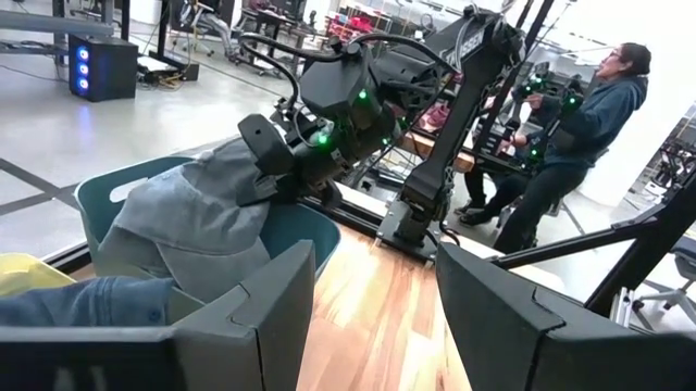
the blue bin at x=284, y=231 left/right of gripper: Left.
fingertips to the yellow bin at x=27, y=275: 0.409m.
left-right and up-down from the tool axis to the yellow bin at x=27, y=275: Left 0.330m, then down 0.134m.
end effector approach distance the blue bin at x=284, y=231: 0.333m.
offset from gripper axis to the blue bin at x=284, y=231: Left 0.100m, then down 0.148m.
